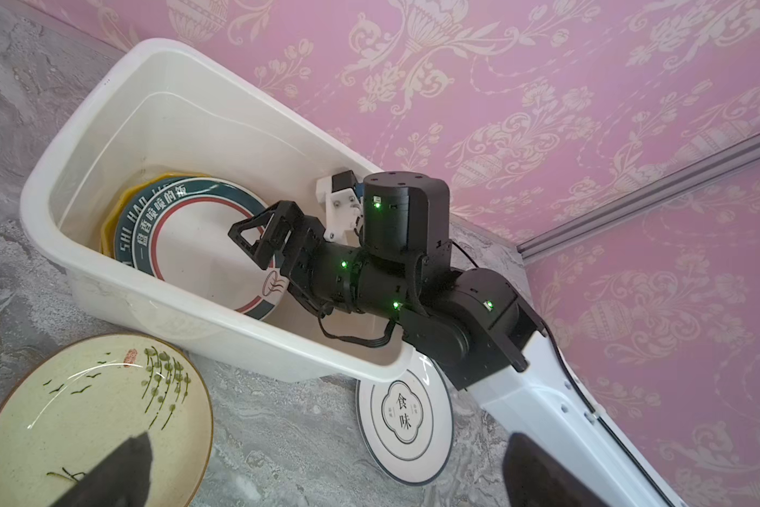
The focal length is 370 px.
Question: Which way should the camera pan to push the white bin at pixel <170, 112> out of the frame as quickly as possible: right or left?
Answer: right

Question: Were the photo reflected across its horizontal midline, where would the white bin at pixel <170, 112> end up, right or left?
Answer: left

